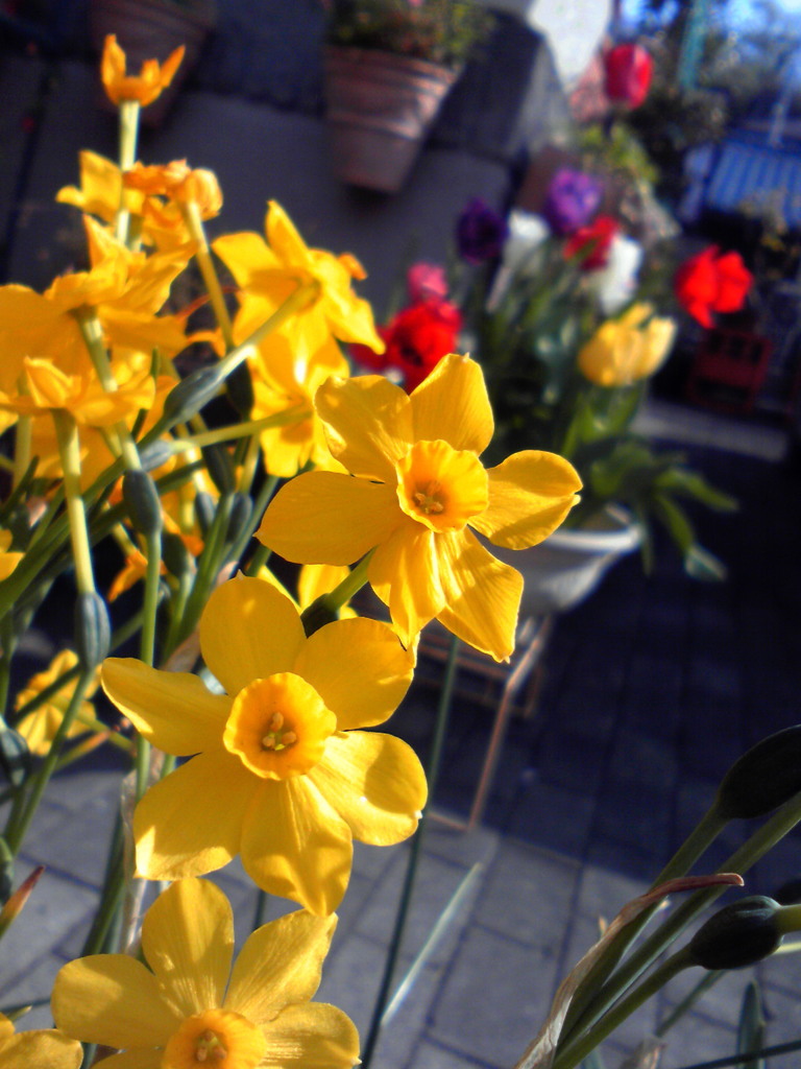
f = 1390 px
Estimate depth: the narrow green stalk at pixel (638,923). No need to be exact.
9 inches.
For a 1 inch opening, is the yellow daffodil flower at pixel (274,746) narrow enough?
No.
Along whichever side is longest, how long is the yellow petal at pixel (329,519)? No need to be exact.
1 inch.
